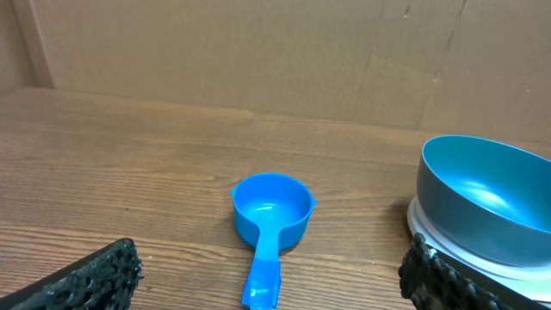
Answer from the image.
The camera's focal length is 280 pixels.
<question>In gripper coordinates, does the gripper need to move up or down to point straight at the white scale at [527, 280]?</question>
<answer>In the tool frame, the vertical direction toward the white scale at [527, 280] is down.</answer>
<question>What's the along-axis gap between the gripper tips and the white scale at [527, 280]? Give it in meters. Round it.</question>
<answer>Ignoring sideways offset, the white scale at [527, 280] is ahead of the fingertips along the gripper's axis by 0.12 meters.</answer>
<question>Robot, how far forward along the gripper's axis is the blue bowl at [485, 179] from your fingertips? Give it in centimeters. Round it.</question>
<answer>For the fingertips to be even with the blue bowl at [485, 179], the arm must advance 24 centimeters.</answer>
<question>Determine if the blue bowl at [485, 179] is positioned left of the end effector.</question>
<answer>No</answer>
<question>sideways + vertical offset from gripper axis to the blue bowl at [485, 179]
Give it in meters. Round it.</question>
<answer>To line the gripper up with the blue bowl at [485, 179] in its own frame, it should move 0.27 meters right and 0.11 meters down.</answer>
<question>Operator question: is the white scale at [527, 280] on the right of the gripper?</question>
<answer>Yes</answer>
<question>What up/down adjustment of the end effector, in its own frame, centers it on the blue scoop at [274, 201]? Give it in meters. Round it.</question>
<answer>The up/down offset of the blue scoop at [274, 201] from the tool axis, in the gripper's own frame, is 0.13 meters down.</answer>
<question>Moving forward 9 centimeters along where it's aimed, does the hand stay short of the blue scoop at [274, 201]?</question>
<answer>Yes</answer>
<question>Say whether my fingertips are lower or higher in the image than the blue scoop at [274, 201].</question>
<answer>The fingertips are lower in the image.</answer>
